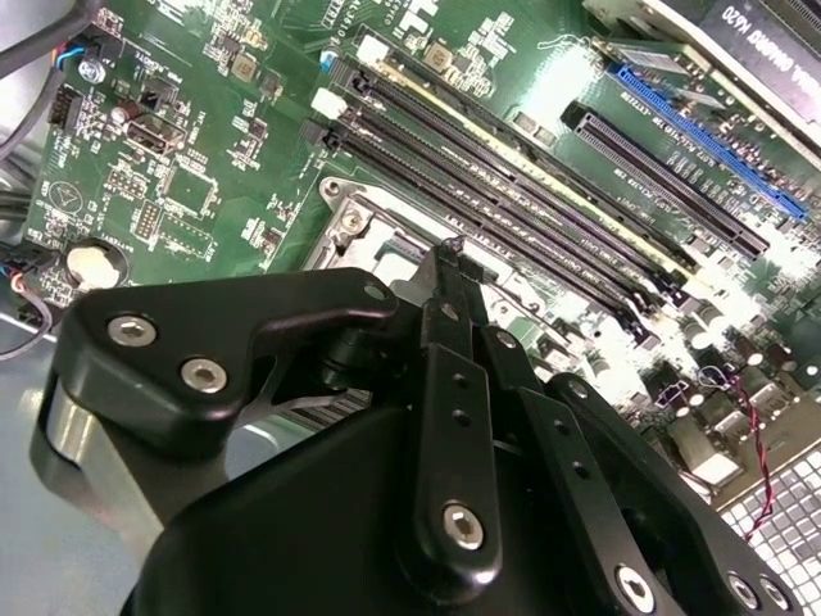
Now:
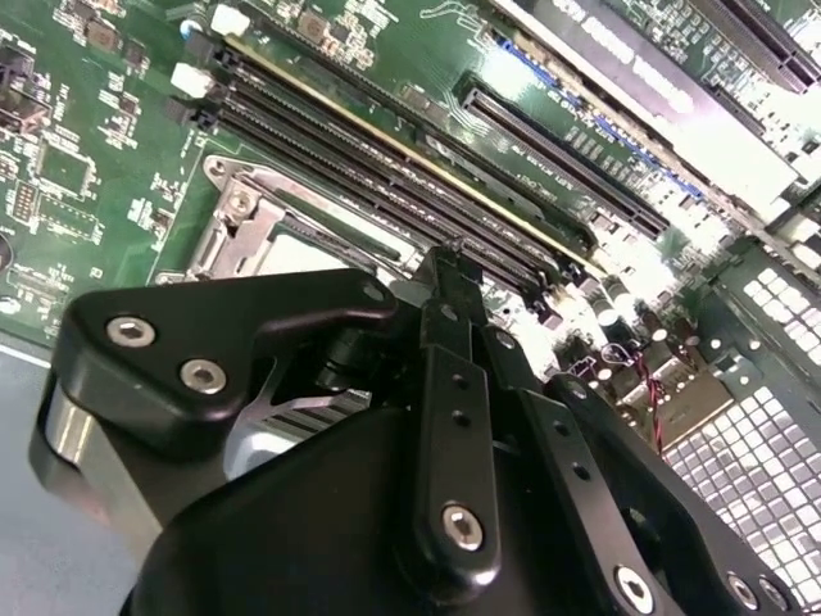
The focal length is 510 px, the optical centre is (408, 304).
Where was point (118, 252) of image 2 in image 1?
[227, 269]
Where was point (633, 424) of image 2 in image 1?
[726, 453]
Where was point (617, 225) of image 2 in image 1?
[713, 248]
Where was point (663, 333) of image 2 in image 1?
[759, 357]
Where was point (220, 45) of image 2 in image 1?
[358, 72]
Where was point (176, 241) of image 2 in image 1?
[283, 260]
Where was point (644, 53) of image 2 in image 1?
[803, 62]
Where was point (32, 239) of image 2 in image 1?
[149, 256]
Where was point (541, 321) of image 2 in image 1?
[639, 342]
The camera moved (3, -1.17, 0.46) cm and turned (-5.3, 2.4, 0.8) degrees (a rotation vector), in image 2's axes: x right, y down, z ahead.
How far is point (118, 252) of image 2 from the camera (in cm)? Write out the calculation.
Same point in image 1: (227, 269)
Lens distortion: small
Corrected for the turn = (227, 269) rotated by (5.3, -2.4, -0.8) degrees = (200, 223)
Shift in x = 200 − 118 = 82 px
Pixels from centre = 200 − 408 = -208 px
Depth = (focal length × move right − pixels from centre × move ahead) / shift = (510 × 3 − (-208) × 0.46) / 82 = (1530 − (-95.68)) / 82 = 1625.68 / 82 = 19.8 cm
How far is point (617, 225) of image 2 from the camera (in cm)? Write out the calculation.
Same point in image 1: (713, 248)
Lens distortion: small
Corrected for the turn = (713, 248) rotated by (5.3, -2.4, -0.8) degrees = (688, 197)
Shift in x = 688 − 617 = 71 px
Pixels from centre = 688 − 408 = 280 px
Depth = (focal length × move right − pixels from centre × move ahead) / shift = (510 × 3 − 280 × 0.46) / 71 = (1530 − 128.8) / 71 = 1401.2 / 71 = 19.7 cm
